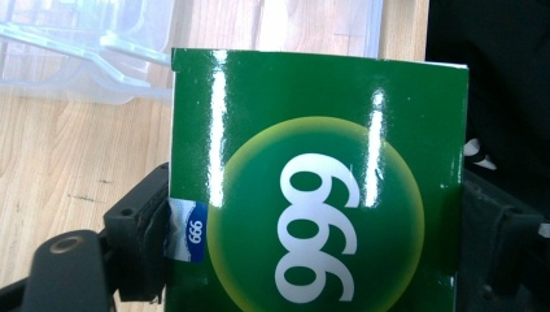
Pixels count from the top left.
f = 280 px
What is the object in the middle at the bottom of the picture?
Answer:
It is a green box with a lighter green circle and white numbers printed on it.
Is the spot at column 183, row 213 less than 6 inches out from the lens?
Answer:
yes
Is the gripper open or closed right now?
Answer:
Open, with its fingers apart around the box
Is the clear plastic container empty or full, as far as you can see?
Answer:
The part of the clear plastic container in view looks empty.
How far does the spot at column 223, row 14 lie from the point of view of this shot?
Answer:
11.2 inches
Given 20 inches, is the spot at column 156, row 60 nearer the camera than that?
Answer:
yes
